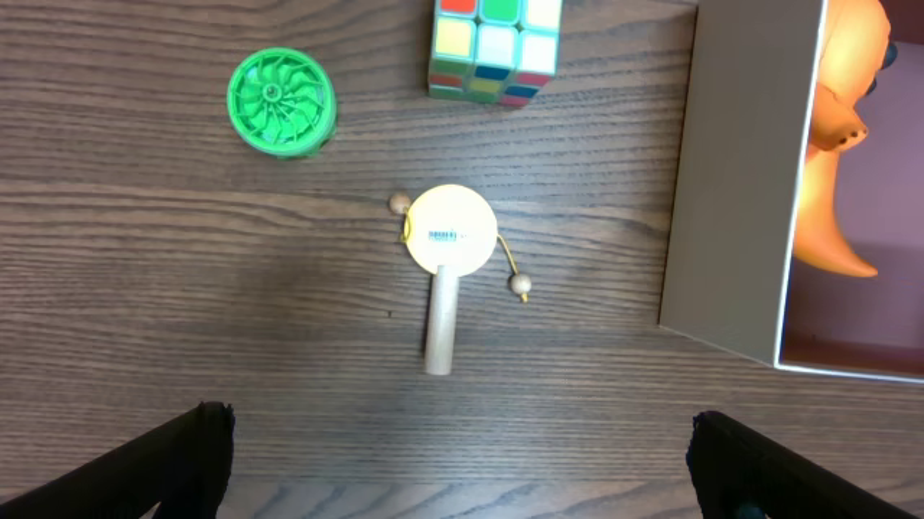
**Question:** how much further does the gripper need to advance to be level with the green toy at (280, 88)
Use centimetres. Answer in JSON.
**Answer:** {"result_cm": 16.8}

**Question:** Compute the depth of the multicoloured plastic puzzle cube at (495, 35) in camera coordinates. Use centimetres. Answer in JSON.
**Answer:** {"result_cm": 20.4}

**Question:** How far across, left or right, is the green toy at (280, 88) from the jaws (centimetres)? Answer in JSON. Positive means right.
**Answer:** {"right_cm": -8.8}

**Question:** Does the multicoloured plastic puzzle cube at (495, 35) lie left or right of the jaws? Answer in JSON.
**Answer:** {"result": "right"}

